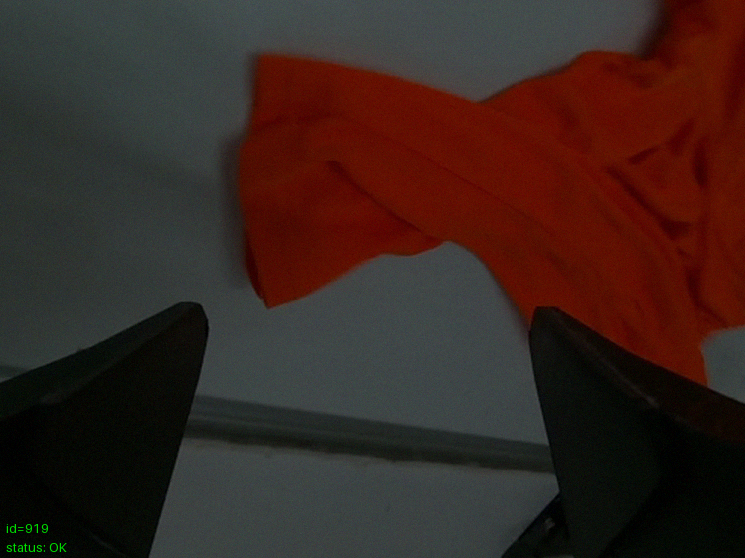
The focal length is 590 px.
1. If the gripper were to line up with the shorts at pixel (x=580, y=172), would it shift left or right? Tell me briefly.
Pretty sure it's right.
